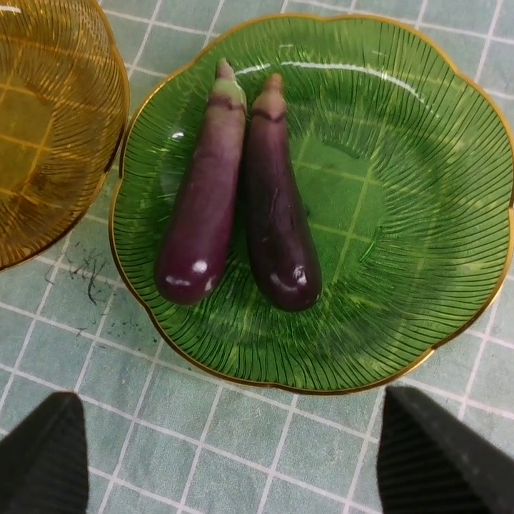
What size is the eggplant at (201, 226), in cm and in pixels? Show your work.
Actual size ~ 15.0 cm
Edge pixels: (178, 303), (243, 91)
Apparent size = sqrt((243 - 178)**2 + (303 - 91)**2) = 222 px
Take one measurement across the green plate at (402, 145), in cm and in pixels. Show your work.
Actual size ~ 24.5 cm
Edge pixels: (115, 190), (513, 215)
Apparent size = sqrt((513 - 115)**2 + (215 - 190)**2) = 399 px
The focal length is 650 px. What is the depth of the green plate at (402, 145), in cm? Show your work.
Distance = focal length * actual size / apparent size = 650 * 24.5 / 399 = 39.9 cm
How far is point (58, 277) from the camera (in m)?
0.461
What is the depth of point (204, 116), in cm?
43.3
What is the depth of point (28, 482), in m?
0.088
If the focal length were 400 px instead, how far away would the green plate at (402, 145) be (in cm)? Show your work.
Distance = focal length * actual size / apparent size = 400 * 24.5 / 399 = 24.6 cm
